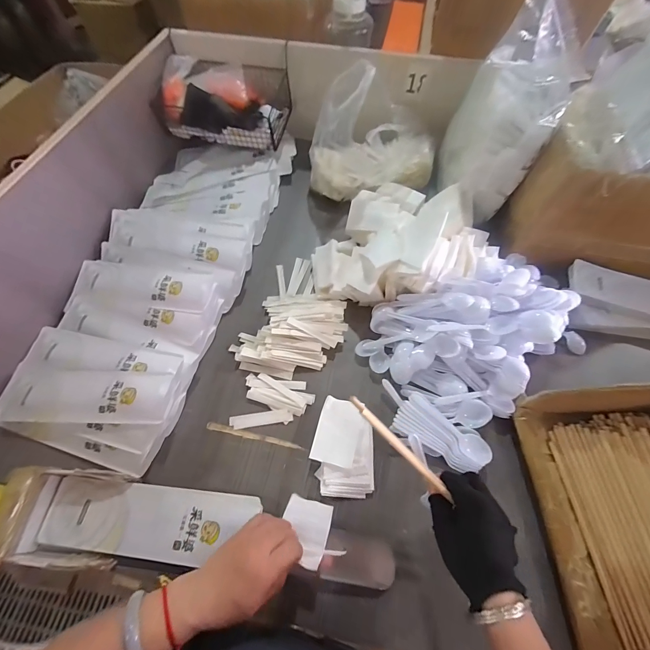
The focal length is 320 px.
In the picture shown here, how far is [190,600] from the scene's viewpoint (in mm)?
314

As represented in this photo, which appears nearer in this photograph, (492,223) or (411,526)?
(411,526)

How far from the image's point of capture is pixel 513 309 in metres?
0.477

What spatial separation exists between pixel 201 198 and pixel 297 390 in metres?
0.469

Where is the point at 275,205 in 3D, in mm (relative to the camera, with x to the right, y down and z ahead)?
(-113, -269, 718)

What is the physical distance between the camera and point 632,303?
0.555 meters

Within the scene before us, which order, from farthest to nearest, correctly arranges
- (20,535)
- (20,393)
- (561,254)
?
(561,254), (20,393), (20,535)

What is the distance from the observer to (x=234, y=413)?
50.6 centimetres

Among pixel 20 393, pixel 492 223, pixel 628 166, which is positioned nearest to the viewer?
pixel 628 166

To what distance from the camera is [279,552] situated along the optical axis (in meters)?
0.349

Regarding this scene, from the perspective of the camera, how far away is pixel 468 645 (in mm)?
361

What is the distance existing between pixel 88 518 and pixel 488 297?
649 mm

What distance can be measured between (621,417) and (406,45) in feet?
2.965

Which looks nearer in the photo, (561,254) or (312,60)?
(561,254)

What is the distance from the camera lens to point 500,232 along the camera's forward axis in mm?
638

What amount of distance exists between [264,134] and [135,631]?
2.622ft

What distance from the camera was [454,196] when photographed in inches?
23.72

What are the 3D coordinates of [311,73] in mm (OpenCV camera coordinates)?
(-31, -552, 699)

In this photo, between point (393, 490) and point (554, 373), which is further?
point (554, 373)

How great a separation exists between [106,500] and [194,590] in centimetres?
20.4

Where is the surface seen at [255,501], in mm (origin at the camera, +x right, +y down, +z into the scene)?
(-95, 239, 431)

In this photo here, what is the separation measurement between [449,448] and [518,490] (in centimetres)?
10.8

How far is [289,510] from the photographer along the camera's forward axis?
42.2 cm
